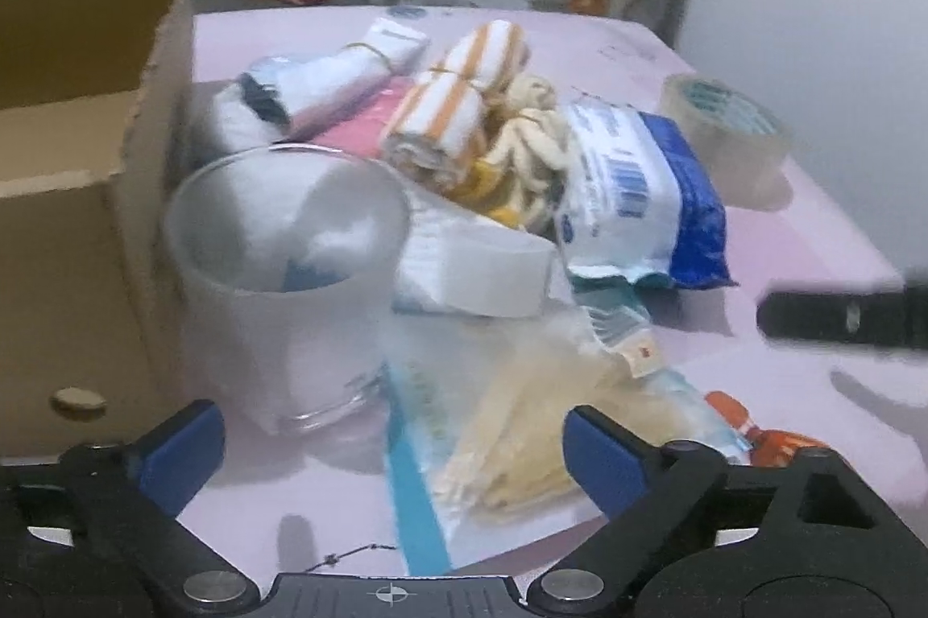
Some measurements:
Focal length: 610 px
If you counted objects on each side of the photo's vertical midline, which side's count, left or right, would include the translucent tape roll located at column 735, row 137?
right
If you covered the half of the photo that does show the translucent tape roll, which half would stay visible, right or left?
left
